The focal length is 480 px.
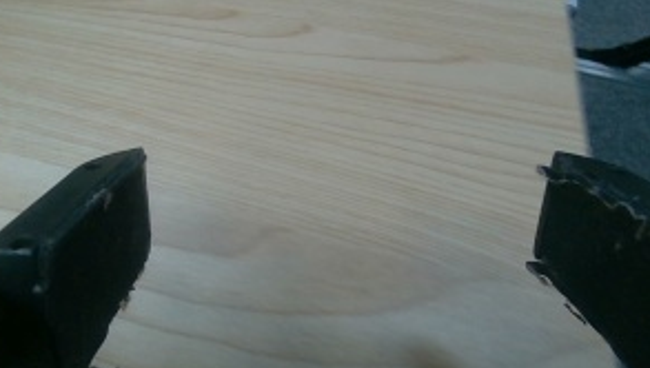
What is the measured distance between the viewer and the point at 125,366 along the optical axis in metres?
0.116

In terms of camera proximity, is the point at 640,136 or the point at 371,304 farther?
the point at 640,136

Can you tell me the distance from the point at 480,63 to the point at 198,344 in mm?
147

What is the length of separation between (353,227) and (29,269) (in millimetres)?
96

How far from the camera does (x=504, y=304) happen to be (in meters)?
0.134

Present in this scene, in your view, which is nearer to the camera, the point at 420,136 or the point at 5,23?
the point at 420,136

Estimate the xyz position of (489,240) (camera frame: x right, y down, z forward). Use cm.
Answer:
(4.8, 1.6, 14.5)

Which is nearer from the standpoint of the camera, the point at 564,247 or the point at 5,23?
the point at 564,247

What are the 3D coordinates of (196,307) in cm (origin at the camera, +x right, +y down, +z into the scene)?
(-3.4, 3.2, 12.6)

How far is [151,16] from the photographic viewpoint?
19.7 cm

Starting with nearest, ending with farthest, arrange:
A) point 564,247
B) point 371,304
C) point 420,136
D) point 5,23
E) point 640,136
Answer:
point 564,247 < point 371,304 < point 420,136 < point 5,23 < point 640,136

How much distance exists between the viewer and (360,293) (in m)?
0.132

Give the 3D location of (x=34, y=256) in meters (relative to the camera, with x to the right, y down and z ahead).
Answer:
(-0.037, 0.009, 0.060)

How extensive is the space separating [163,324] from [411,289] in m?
0.066

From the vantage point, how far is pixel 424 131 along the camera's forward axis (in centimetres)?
16.9

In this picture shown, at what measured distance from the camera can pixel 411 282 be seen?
0.135 meters

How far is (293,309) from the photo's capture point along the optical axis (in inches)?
5.05

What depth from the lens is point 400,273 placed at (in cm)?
13.7

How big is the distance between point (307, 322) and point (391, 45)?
0.119 meters

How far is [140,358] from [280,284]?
3.9 centimetres

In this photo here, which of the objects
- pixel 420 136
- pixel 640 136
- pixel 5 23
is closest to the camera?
pixel 420 136

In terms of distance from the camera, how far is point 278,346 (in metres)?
0.122

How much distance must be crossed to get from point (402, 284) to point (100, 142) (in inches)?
4.15
